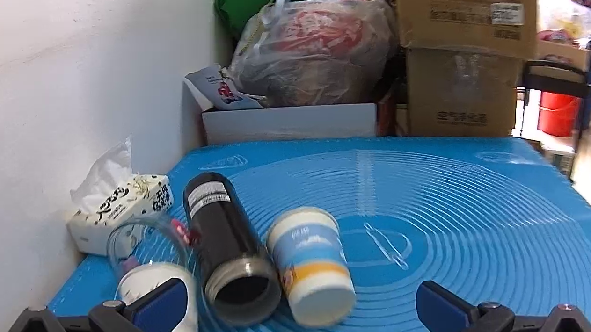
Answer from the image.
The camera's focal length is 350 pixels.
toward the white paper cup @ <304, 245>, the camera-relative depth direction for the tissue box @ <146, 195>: closer
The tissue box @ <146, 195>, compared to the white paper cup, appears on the left side in the image.
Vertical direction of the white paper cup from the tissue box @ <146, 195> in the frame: down
